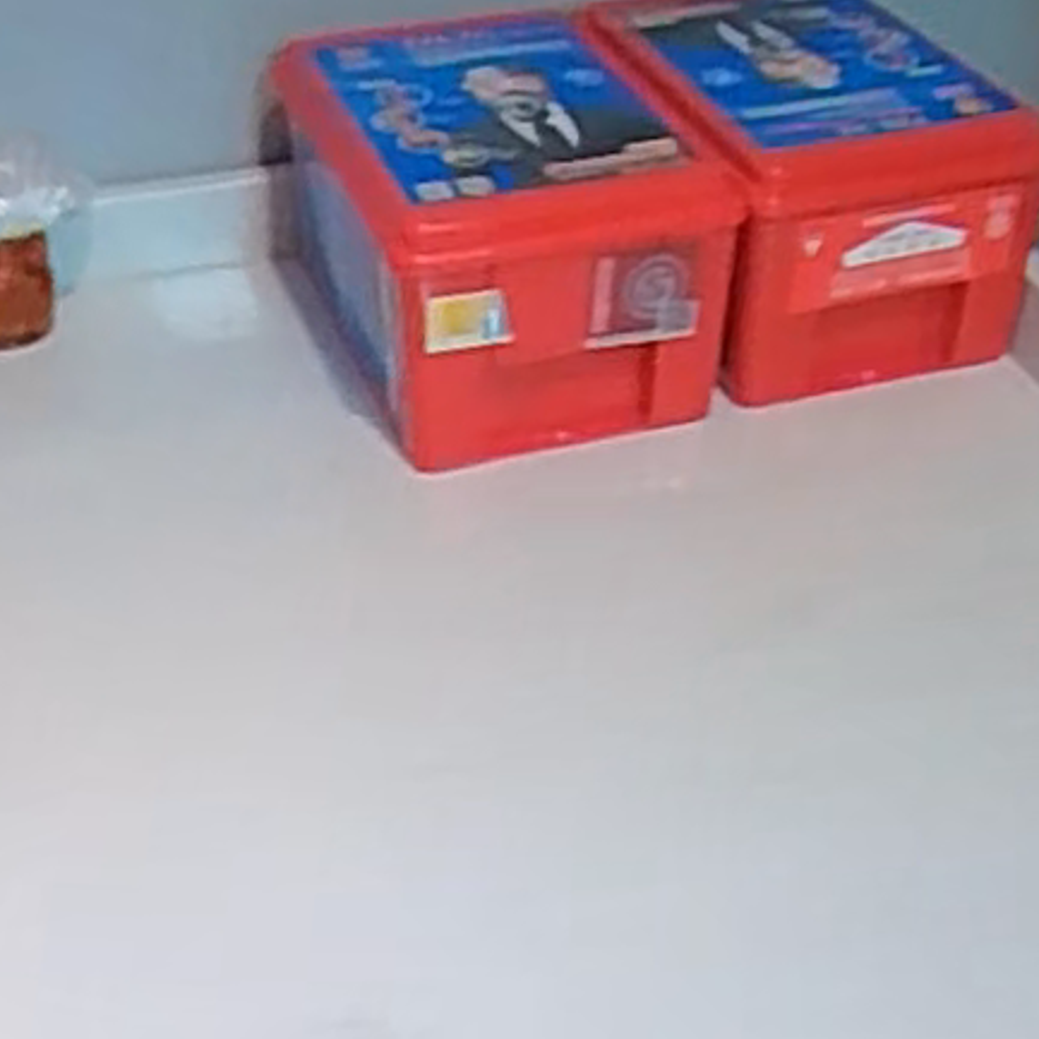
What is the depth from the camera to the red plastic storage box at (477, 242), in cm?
72.5
